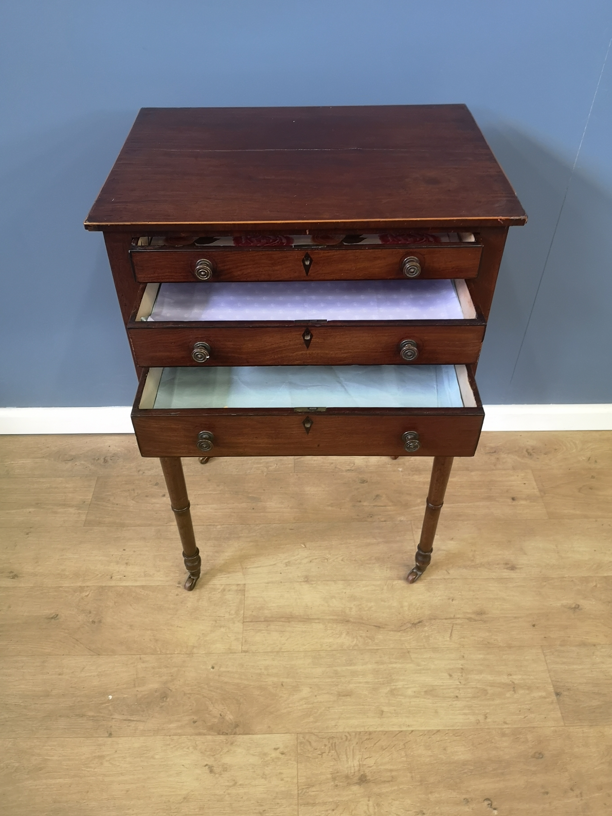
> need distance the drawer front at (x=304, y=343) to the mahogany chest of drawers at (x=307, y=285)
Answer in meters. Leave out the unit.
0.12
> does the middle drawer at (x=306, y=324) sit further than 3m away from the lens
no
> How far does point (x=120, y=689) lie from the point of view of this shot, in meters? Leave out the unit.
1.45
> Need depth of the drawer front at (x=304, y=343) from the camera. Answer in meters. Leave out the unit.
1.27
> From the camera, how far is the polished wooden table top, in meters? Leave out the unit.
1.28
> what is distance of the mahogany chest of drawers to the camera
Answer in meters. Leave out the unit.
1.35
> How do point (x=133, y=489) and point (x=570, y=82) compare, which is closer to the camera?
point (x=570, y=82)
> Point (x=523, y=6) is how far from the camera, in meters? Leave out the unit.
1.36
